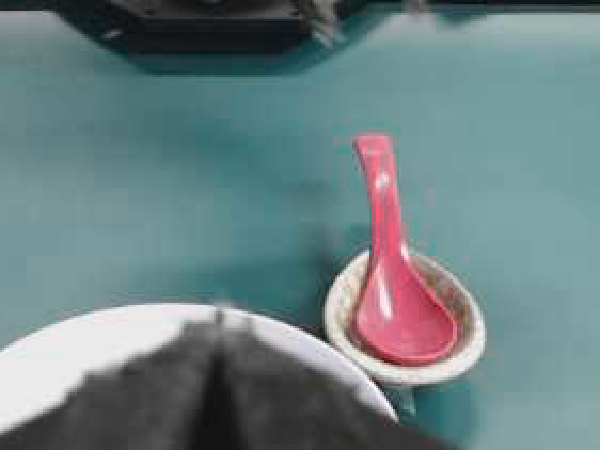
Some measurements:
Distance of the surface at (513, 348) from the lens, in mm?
Depth: 594 mm.
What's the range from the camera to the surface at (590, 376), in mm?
Close to 582 mm.
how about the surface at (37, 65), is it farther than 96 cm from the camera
No
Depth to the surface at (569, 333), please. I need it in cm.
Around 60.5 cm.
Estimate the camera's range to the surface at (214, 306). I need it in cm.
59.8 cm from the camera.
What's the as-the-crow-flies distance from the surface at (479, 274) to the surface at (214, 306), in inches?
Straight line: 5.0 in.
